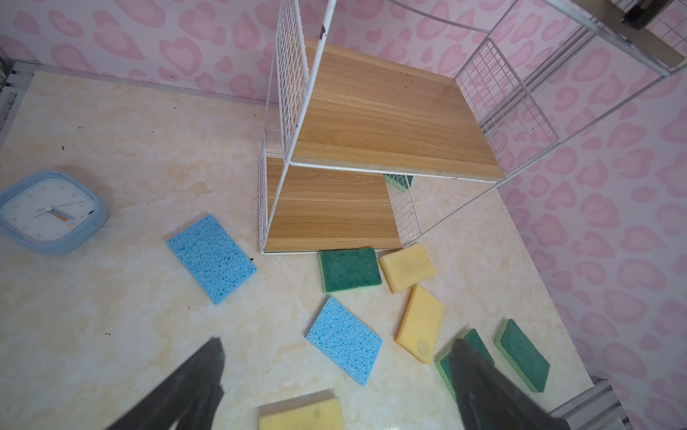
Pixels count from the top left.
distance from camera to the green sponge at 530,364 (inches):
20
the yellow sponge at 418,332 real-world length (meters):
0.11
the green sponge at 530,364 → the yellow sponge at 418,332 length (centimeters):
28
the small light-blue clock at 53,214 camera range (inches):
12
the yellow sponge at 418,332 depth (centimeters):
44
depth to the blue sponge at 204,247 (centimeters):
38
